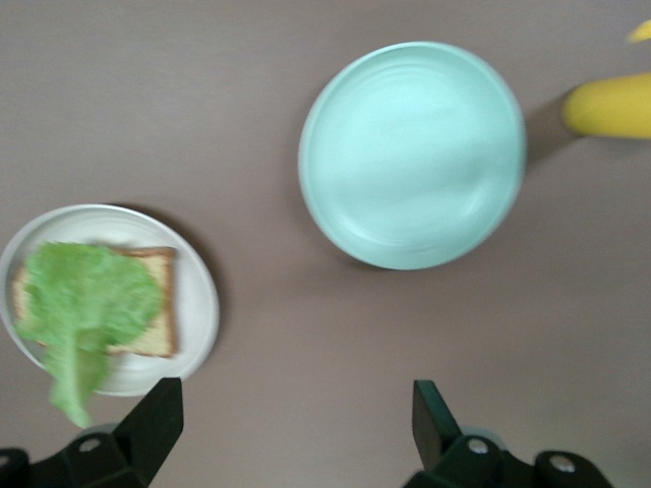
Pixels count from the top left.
What is the distance between the camera and point (454, 68) (centimetres)? Return JSON. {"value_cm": 33.5}
Need the farther of point (282, 377) and point (374, 132) from the camera. Return JSON. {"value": "point (282, 377)"}
Between point (374, 132) and point (282, 377), how far is it (centimetres)? Return JSON. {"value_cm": 27.7}
I need to know: is point (123, 281) over 16 cm from the camera? Return JSON. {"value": true}
Depth check: is point (535, 245) in front of point (501, 28) from the camera's point of view? Return JSON. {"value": false}
